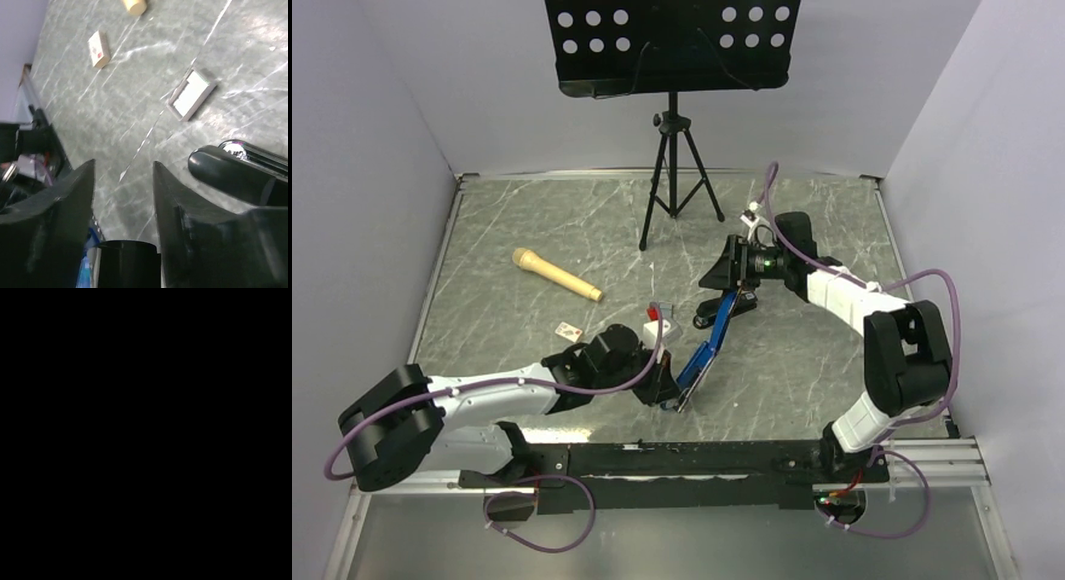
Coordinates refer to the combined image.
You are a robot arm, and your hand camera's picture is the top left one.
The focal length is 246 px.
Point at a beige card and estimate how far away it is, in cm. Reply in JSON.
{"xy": [98, 49], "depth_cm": 40.5}
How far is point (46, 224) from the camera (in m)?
0.066
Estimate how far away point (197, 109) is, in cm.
27.6
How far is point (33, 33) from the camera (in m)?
0.695
